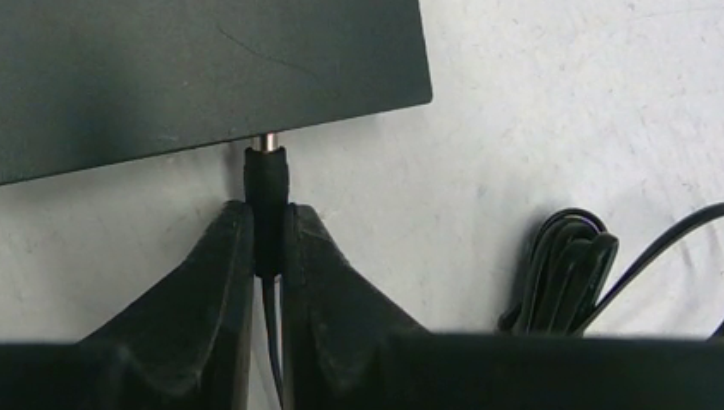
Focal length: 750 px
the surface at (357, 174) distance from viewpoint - 16.1 centimeters
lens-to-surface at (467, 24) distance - 16.5 centimeters
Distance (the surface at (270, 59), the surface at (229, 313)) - 5.0 centimeters
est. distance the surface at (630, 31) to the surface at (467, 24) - 4.3 centimeters
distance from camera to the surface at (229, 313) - 9.4 centimeters
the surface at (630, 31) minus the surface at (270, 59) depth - 5.5 centimeters
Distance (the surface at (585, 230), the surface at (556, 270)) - 1.1 centimeters
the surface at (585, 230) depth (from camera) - 16.9 centimeters
